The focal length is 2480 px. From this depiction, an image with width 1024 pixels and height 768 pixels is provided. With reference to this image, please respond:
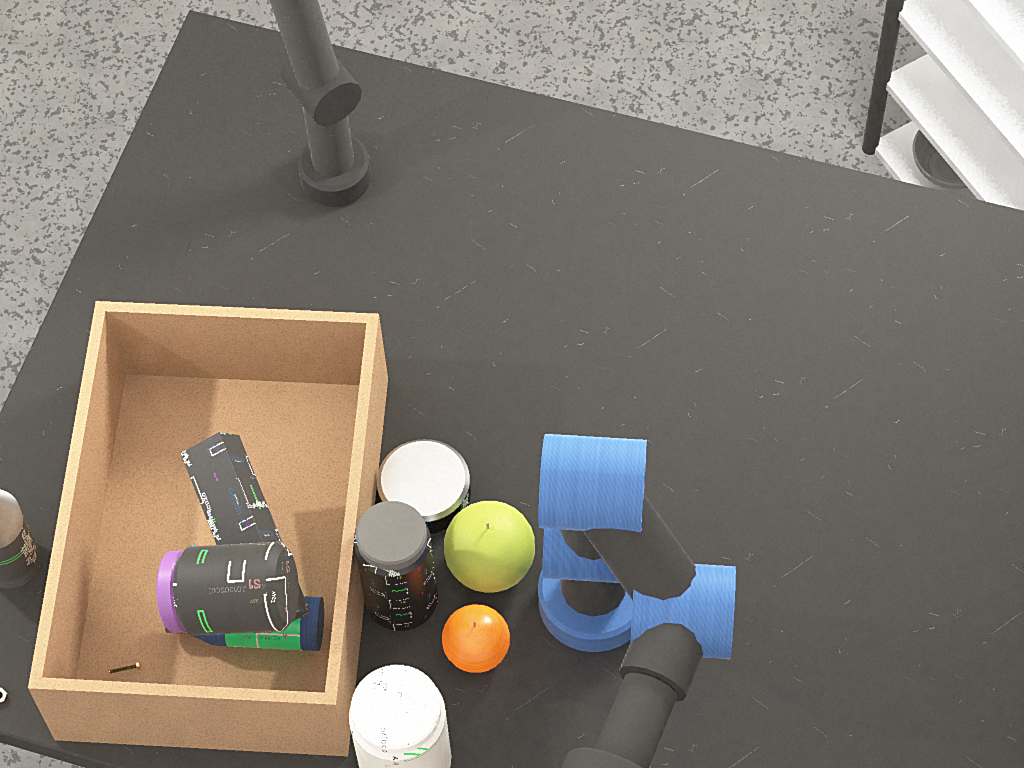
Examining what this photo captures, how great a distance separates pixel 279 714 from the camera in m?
2.095

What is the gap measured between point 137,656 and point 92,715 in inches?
4.11

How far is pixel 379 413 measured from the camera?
7.531 feet

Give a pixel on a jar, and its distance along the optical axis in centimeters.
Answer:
(396,565), 210.9 centimeters

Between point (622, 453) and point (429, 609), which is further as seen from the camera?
point (429, 609)

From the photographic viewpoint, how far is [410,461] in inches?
89.48

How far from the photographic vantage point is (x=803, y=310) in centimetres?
238.1

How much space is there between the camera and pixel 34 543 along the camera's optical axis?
7.375 feet

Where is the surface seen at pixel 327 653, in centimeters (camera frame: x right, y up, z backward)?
(-16.5, -24.1, -221.7)

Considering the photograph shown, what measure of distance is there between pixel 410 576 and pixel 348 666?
9.7 cm

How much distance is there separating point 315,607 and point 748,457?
0.430 metres

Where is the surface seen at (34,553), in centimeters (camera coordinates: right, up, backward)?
(-43.2, -15.4, -224.7)

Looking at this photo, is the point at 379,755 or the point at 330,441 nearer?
the point at 379,755

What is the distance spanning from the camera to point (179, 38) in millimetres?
2561

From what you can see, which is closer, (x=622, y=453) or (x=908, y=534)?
(x=622, y=453)

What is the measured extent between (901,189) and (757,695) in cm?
55.8

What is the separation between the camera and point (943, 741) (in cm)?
216.3

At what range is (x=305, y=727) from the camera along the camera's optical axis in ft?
6.947
